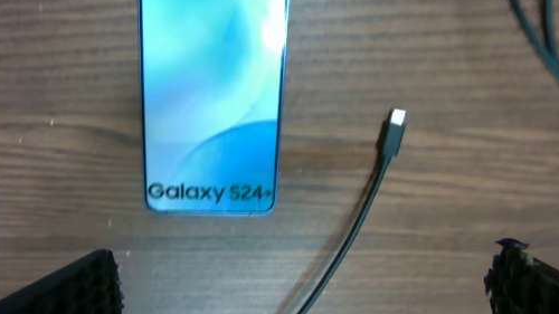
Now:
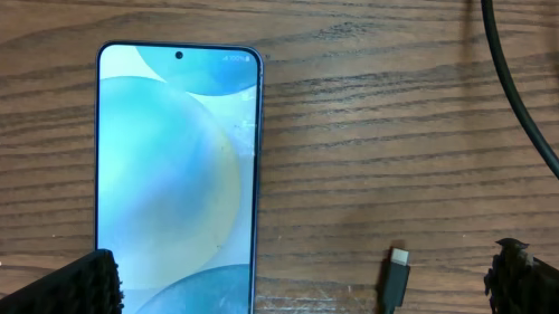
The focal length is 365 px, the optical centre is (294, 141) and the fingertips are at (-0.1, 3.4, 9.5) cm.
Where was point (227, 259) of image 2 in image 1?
[259, 115]
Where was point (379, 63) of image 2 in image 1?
out of view
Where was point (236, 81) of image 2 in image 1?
out of view
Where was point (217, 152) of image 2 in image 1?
[248, 22]
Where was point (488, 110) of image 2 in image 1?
out of view
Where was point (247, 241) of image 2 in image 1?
[276, 101]
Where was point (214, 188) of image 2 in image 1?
[245, 54]
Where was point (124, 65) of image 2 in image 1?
out of view
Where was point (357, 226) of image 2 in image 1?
[364, 92]
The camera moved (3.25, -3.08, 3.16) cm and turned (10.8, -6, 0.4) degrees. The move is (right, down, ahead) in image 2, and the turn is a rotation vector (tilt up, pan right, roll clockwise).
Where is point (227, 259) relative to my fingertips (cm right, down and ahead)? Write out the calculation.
Same point in image 1: (259, 115)
Lens distortion: small
Corrected for the turn = (259, 115) rotated by (-10.8, 6, -0.4) degrees = (297, 184)
Shift in y = 184 - 259 = -75 px
Pixels from centre = 184 - 141 = 43 px
Depth = (focal length × move down - pixels from centre × move ahead) / shift = (365 × (-3.08) - 43 × 3.16) / (-75) = (-1124.2 - 135.88) / (-75) = -1260.08 / (-75) = 16.8 cm
Right of the camera = (x - centre x) × depth / focal length = (227 - 294) × 16.8 / 365 = -3.1 cm
Down from the camera = (y - centre y) × depth / focal length = (259 - 141) × 16.8 / 365 = 5.4 cm
From the fingertips = (right, down, depth) - fingertips = (-3.1, 5.4, 16.8) - (-0.1, 3.4, 9.5) = (-3.0, 2.0, 7.3) cm
Between the fingers? no
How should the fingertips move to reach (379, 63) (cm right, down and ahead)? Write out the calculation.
Same point in image 1: out of view, so can't triangulate
Depth by eye ≈ 17.5 cm
Right of the camera = (x - centre x) × depth / focal length = (379 - 294) × 17.5 / 365 = 4.1 cm
Down from the camera = (y - centre y) × depth / focal length = (63 - 141) × 17.5 / 365 = -3.7 cm
From the fingertips = (right, down, depth) - fingertips = (4.1, -3.7, 17.5) - (-0.1, 3.4, 9.5) = (4.2, -7.1, 8.0) cm
Between the fingers? no
